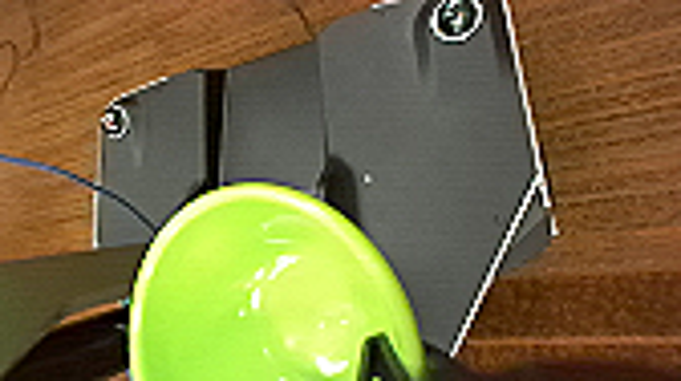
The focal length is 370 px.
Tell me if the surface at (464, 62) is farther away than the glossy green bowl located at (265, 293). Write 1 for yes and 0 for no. 1
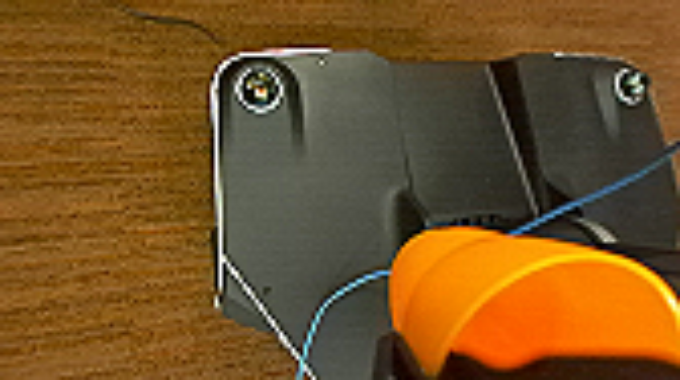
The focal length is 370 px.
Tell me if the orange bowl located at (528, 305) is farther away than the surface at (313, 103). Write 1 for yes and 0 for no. 0
